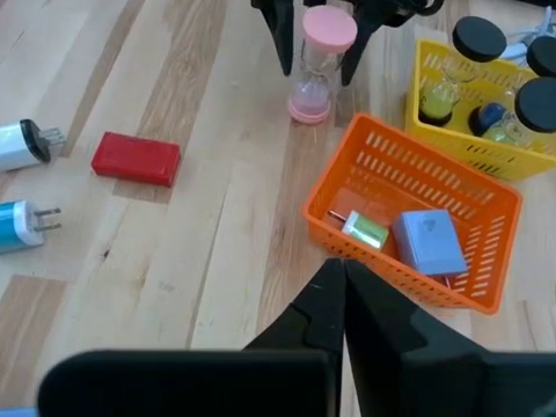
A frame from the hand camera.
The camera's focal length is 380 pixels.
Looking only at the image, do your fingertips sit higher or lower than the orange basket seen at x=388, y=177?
lower
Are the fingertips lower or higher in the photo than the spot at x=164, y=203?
lower
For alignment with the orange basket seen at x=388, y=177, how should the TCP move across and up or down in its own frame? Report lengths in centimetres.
right by 6.5, then down by 3.8
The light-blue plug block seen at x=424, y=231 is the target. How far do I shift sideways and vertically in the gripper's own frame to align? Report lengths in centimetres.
right by 8.5, then down by 6.8
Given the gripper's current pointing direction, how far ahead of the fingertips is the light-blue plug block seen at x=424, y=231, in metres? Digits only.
0.187
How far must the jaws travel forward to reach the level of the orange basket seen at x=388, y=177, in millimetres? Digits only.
244
